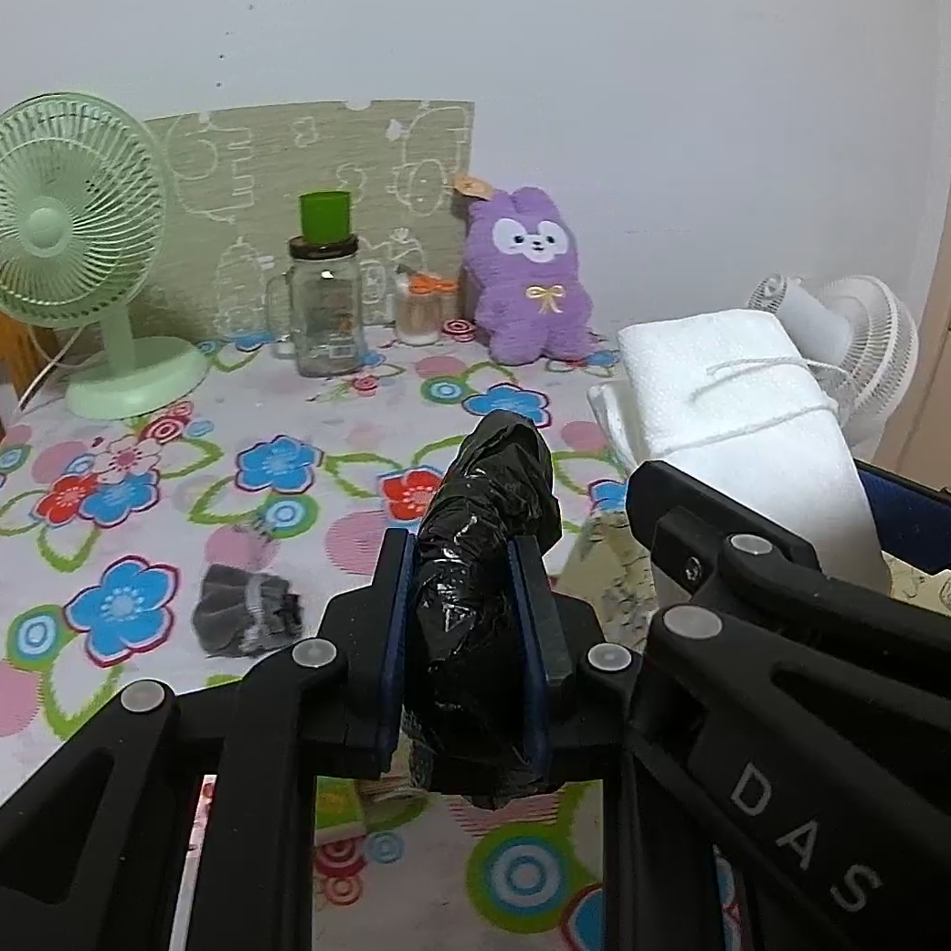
<question>A tight bounding box around the green desk fan must grow to also include the purple plush bunny. Which side edge has to be pushed outward, the right or left one?</question>
<answer>right</answer>
<question>Left or right: which direction should I push the green desk fan to close its gap with the photo's centre line?</question>
<answer>right</answer>
<question>A laser rangefinder at the camera fires one pulse that strikes both the purple plush bunny and the green desk fan. Does the reflection off the purple plush bunny come back later?</question>
<answer>yes</answer>
